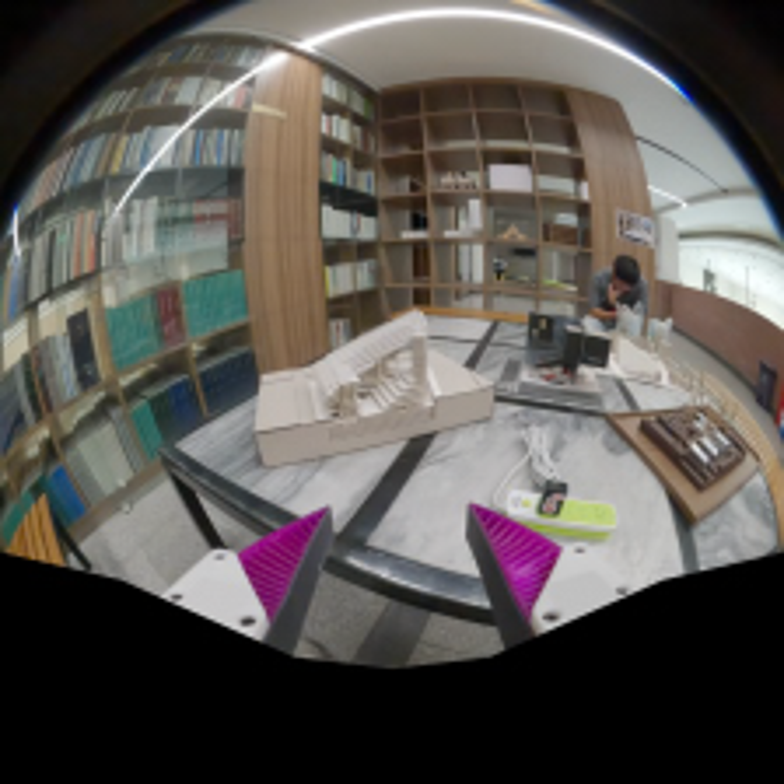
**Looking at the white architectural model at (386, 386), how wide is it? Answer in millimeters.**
230mm

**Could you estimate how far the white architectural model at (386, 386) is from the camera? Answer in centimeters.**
68.2cm

